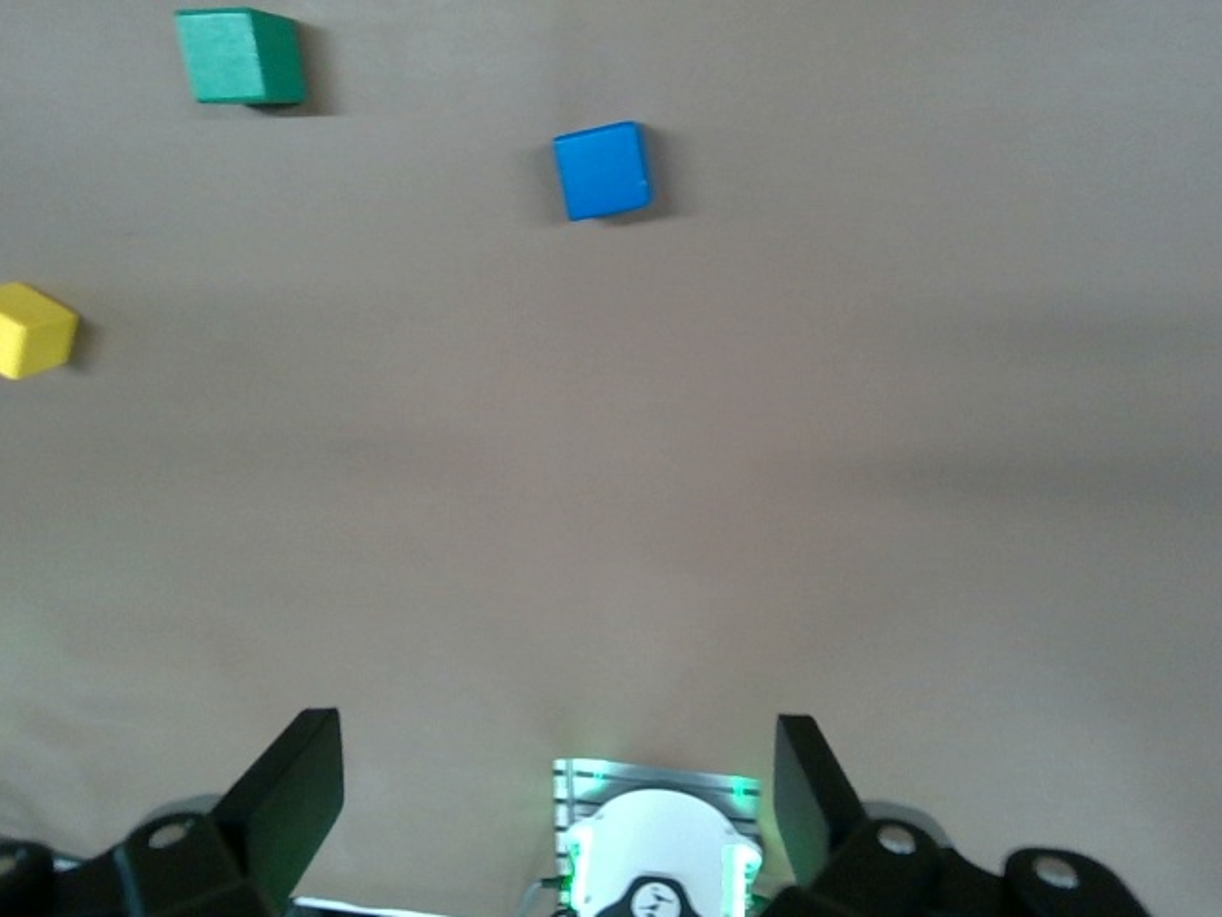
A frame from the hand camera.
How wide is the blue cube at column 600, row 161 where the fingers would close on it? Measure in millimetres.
Around 54 mm.

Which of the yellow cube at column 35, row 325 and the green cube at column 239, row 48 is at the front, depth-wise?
The green cube.

